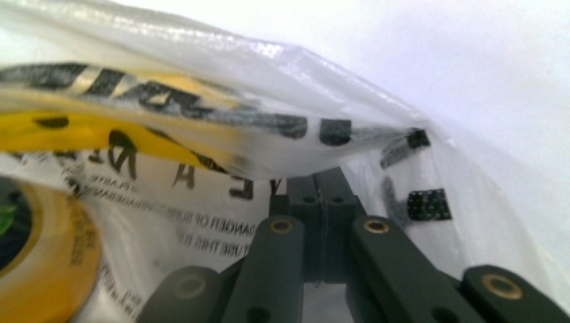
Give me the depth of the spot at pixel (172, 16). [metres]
0.150 metres
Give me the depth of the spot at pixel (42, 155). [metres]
0.118 metres
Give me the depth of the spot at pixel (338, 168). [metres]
0.104 metres
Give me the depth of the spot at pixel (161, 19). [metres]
0.148 metres
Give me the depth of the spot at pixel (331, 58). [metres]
0.125 metres
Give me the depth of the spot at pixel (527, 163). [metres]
0.105 metres
